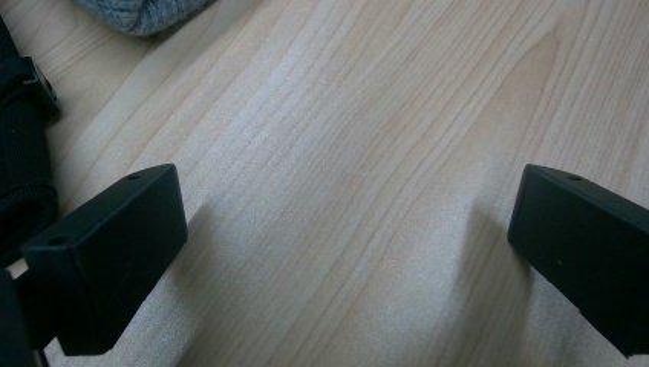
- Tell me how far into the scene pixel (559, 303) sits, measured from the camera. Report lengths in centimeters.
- Around 8.9 centimeters.
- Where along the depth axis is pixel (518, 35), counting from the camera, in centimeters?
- Around 12.6 centimeters.
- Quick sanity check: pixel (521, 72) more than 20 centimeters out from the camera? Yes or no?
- No.
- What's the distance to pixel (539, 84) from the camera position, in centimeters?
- Around 11.7 centimeters.
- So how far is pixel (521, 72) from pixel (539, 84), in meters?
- Around 0.008 meters.
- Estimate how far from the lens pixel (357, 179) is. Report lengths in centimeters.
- Around 10.3 centimeters.
